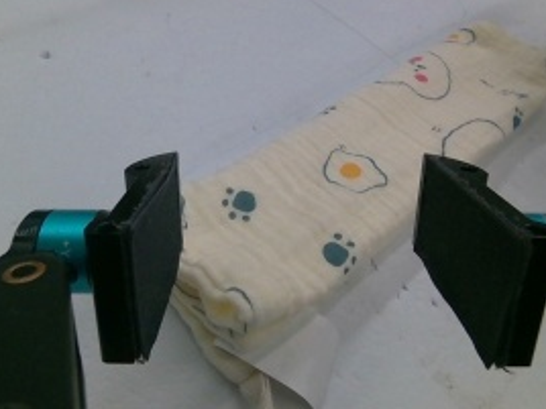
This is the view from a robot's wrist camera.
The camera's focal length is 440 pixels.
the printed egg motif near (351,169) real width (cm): 2.9
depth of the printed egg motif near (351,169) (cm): 20.7
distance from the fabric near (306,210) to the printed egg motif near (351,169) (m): 0.035
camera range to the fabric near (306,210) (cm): 18.8
